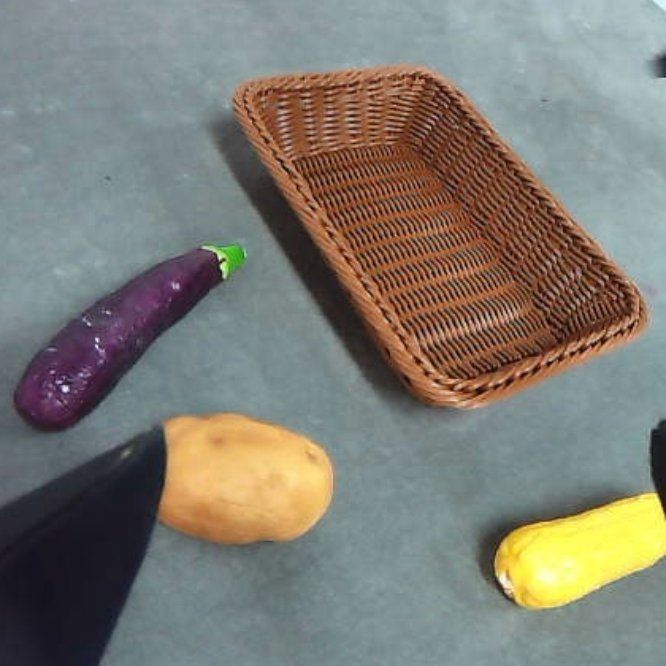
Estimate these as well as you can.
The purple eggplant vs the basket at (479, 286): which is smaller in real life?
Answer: The purple eggplant.
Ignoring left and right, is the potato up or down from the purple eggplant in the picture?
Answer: Down.
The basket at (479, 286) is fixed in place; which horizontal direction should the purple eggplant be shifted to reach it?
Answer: Right.
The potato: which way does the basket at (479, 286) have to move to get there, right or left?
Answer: Left.
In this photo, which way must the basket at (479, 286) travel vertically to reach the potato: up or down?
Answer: Down.
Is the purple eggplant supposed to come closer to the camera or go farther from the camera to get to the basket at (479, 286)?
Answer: Farther.
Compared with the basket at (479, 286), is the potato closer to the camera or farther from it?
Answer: Closer.
